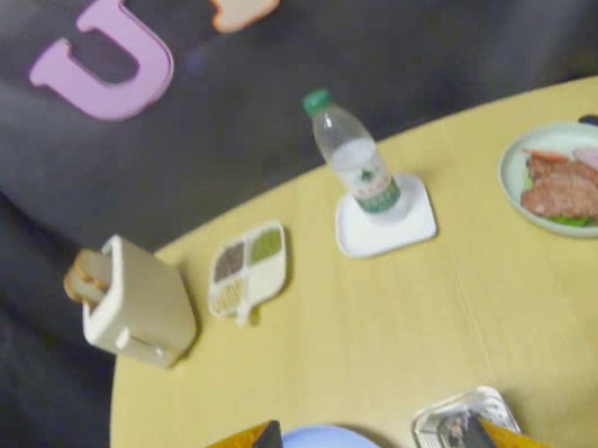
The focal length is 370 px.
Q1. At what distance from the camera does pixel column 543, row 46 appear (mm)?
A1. 499 mm

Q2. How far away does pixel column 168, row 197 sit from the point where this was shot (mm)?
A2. 817 mm

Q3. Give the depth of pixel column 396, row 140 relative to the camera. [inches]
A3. 25.6 in

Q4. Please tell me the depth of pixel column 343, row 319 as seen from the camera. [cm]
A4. 44.8 cm

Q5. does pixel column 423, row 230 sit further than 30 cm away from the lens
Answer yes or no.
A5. Yes

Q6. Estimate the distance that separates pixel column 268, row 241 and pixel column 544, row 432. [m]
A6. 0.500 m

